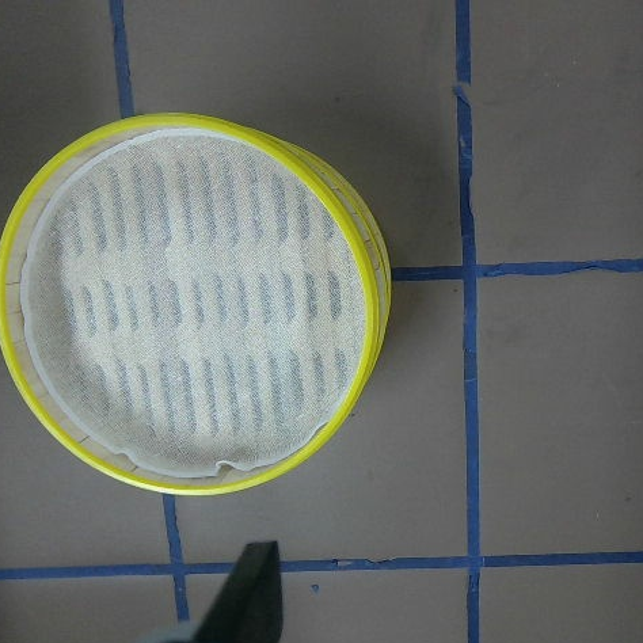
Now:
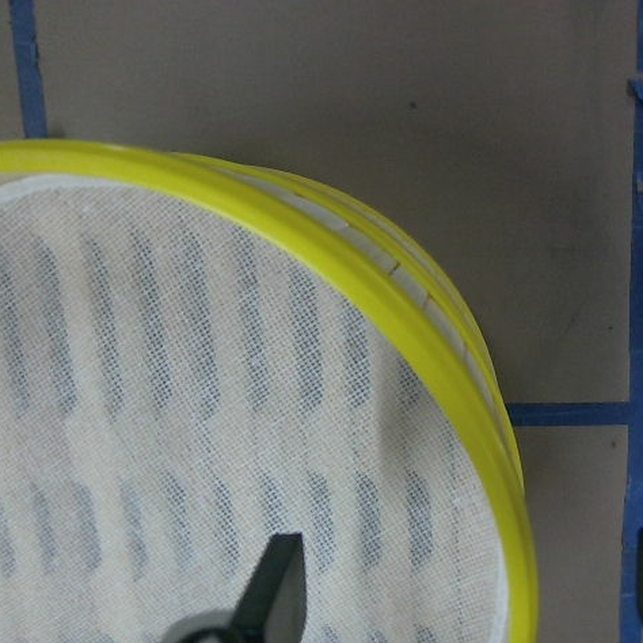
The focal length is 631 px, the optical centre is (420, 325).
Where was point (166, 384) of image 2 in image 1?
[214, 229]
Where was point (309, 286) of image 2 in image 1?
[281, 181]
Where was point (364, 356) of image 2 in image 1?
[306, 214]
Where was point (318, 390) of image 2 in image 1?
[285, 231]
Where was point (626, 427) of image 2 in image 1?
[461, 280]
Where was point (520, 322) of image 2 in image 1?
[400, 220]
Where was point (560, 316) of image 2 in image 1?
[422, 217]
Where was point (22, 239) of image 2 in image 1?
[149, 160]
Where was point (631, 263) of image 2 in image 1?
[459, 186]
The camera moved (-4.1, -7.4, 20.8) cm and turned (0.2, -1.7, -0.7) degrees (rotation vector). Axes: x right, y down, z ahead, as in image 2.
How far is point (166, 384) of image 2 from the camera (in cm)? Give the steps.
Same point in image 1: (214, 229)
Lens distortion: small
Corrected for the turn = (214, 229) rotated by (-0.2, 1.7, 0.7) degrees = (236, 230)
Parallax in y = 230 - 384 = -154 px
Pixels from centre = 230 - 325 = -95 px
Depth = (focal length * move down - pixels from centre * move ahead) / parallax = (631 * (-7.4) - (-95) * 20.8) / (-154) = (-4669.4 - (-1976)) / (-154) = -2693.4 / (-154) = 17.5 cm
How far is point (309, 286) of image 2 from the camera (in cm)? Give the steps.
Same point in image 1: (281, 181)
Lens distortion: small
Corrected for the turn = (281, 181) rotated by (-0.2, 1.7, 0.7) degrees = (302, 183)
Parallax in y = 183 - 286 = -103 px
Pixels from centre = 183 - 325 = -142 px
Depth = (focal length * move down - pixels from centre * move ahead) / parallax = (631 * (-7.4) - (-142) * 20.8) / (-103) = (-4669.4 - (-2953.6)) / (-103) = -1715.8 / (-103) = 16.7 cm
